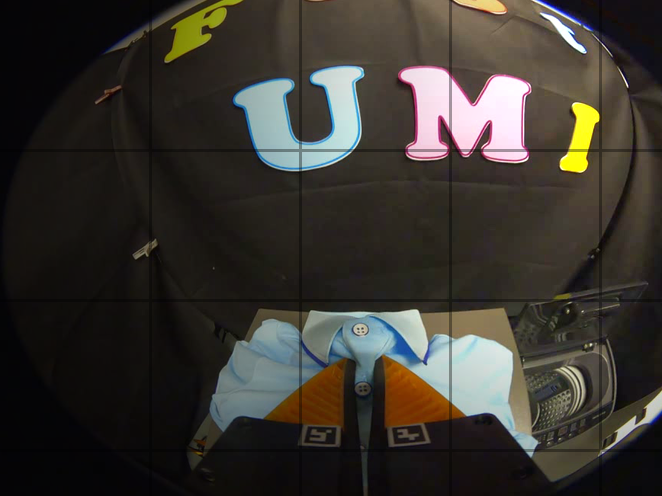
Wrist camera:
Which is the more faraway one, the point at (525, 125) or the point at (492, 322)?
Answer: The point at (525, 125)
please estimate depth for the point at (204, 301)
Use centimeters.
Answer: ~95.7 cm
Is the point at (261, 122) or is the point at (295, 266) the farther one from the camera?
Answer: The point at (295, 266)
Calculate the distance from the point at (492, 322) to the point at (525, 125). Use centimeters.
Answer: ~61.2 cm
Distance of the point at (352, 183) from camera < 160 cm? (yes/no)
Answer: Yes
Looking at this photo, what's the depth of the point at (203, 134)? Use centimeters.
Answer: ~56.3 cm
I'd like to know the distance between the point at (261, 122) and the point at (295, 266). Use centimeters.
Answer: ~53.4 cm
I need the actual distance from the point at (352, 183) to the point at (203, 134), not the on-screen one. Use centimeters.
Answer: ~46.1 cm
